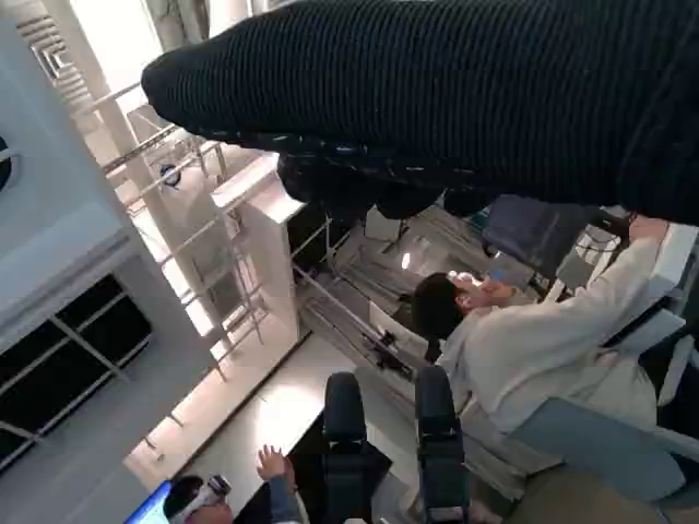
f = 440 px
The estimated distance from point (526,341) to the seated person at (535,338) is 0.020 meters.
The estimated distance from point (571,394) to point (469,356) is 0.242 meters.
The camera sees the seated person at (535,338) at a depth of 1.002 meters.
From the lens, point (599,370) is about 1.032 meters away.
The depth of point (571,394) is 1.013 meters.
